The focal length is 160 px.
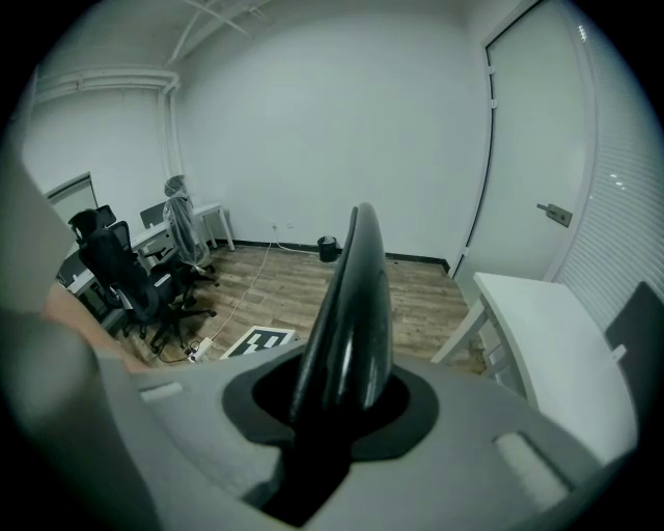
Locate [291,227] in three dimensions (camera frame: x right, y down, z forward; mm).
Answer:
(-537, -482, 1960)

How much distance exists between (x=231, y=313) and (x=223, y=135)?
2136 millimetres

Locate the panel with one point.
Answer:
(352, 301)

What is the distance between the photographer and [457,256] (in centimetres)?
142.3

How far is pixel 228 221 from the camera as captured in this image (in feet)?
7.03

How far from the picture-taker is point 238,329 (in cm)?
109.4

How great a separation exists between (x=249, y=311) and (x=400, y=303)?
1.33m

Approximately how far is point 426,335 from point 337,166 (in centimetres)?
170.5

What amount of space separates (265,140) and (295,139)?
0.38 meters

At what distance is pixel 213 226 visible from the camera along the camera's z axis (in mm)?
2211

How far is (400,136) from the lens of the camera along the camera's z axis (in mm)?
1109

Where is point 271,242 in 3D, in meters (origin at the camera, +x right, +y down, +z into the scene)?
(-0.886, -0.329, 2.168)

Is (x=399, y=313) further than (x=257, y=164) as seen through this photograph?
No

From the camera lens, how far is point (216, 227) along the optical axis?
7.252 ft

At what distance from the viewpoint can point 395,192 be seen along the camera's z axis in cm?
141.7

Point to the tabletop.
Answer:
(550,342)

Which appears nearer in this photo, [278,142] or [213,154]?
[278,142]

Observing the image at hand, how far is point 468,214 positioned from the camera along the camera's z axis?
1264 millimetres

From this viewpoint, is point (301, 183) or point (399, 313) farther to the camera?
point (301, 183)
